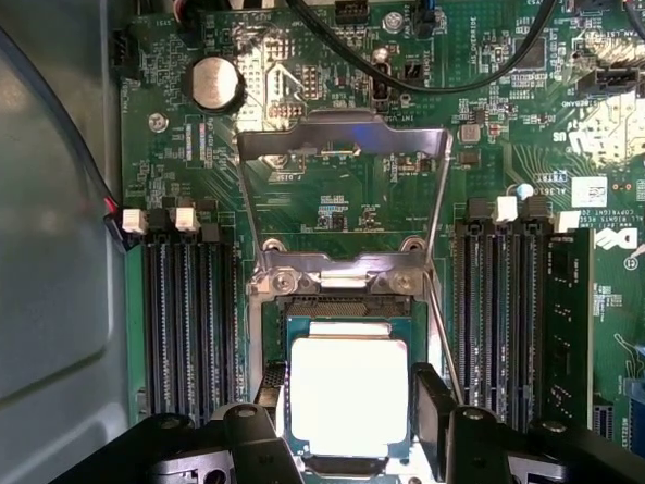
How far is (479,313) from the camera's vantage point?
16.5 centimetres

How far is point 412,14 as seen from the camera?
0.167 m

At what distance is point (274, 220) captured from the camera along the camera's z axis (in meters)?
0.172

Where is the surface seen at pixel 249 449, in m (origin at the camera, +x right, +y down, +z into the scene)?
(-0.015, 0.042, 0.085)

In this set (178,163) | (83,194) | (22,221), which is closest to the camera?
(22,221)

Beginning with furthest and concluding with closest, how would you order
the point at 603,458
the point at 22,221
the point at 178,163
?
the point at 178,163 → the point at 22,221 → the point at 603,458

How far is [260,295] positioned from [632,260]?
0.475 feet

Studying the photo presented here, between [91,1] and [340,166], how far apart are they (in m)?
0.112

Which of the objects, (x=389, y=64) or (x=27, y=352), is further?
(x=389, y=64)

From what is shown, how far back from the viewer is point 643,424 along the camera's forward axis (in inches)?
6.29

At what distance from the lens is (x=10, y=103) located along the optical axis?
12.0cm

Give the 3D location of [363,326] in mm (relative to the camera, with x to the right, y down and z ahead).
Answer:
(14, 30, 149)

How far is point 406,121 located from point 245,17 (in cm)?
7.7

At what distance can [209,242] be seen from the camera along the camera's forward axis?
15.7 centimetres

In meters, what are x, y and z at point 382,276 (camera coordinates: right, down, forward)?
(0.023, 0.013, 0.163)

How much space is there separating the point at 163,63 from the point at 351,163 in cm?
8.7

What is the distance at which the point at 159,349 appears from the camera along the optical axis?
0.173 meters

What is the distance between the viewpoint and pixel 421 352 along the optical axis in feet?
0.550

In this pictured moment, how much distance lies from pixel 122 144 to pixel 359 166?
0.321 feet

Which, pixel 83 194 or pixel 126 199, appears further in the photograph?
pixel 126 199

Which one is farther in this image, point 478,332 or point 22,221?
point 478,332

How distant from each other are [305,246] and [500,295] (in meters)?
0.078

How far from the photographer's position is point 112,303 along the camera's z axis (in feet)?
0.556
